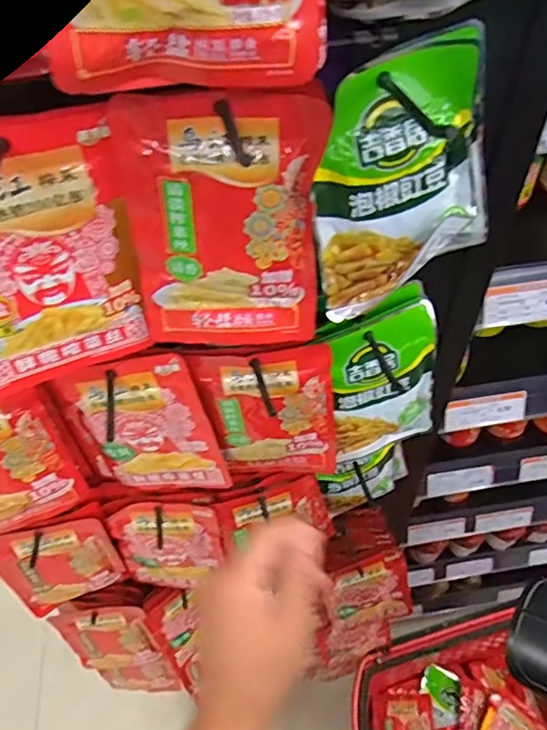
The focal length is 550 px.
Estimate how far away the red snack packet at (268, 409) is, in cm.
46.4
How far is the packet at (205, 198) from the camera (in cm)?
32.6
